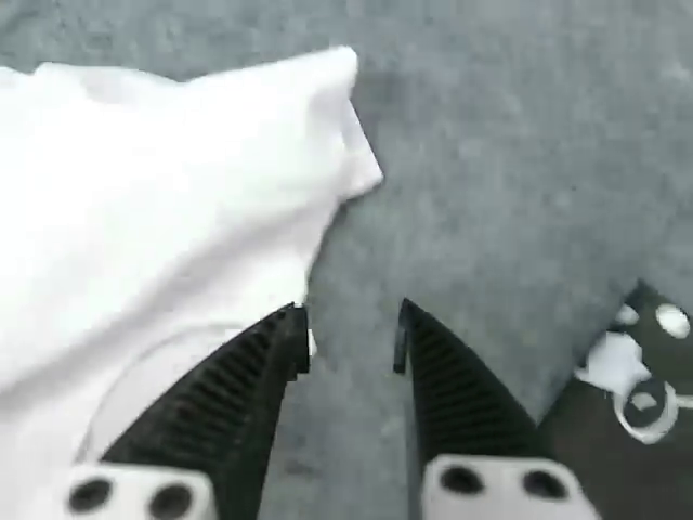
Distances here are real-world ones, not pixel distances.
How much distance lies between the spot at (468, 494) and the spot at (396, 459), point to point?
Answer: Close to 13.2 cm.
Estimate depth: the spot at (409, 309).
Answer: Its depth is about 13.0 cm.
need distance the spot at (133, 173) to the spot at (70, 215)
Answer: My estimate is 2.5 cm.
